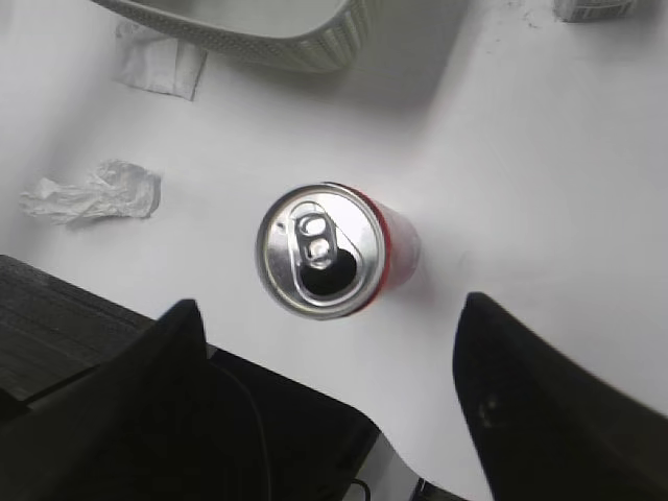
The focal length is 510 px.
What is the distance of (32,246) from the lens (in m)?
0.41

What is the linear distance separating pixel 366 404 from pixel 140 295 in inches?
7.18

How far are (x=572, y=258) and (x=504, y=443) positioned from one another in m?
0.24

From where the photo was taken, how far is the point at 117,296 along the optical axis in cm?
38.5

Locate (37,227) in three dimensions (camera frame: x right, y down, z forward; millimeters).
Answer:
(-234, -4, 405)

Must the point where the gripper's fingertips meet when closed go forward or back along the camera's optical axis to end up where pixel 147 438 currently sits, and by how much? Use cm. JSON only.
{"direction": "back", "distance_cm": 3.6}

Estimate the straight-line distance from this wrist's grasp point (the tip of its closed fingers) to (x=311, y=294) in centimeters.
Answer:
7.6

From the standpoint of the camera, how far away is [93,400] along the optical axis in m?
0.08

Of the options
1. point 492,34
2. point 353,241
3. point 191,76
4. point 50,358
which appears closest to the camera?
point 353,241

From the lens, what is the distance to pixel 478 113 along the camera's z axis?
0.32 meters

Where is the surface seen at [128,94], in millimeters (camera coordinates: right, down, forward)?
(-155, -103, 387)

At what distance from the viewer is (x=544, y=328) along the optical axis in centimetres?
30.8

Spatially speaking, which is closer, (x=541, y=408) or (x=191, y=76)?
(x=541, y=408)

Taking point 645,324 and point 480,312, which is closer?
point 480,312

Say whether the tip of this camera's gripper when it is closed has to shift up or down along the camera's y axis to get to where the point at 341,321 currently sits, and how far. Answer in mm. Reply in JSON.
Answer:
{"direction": "down", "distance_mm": 35}

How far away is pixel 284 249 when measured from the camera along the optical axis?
7.88 inches

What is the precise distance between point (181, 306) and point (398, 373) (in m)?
0.24

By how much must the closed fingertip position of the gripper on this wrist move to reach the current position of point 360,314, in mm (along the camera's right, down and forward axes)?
(17, 29, 216)

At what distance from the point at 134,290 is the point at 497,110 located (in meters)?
0.28

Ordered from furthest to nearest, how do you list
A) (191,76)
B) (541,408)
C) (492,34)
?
(191,76)
(492,34)
(541,408)

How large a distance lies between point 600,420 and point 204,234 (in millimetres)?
325

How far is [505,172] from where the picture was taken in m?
0.32

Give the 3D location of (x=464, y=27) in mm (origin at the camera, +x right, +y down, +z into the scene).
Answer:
(82, -130, 328)

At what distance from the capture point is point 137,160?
0.38 meters

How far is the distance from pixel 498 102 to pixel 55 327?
141.5 cm

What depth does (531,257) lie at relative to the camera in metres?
0.31

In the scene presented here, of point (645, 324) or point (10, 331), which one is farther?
point (10, 331)
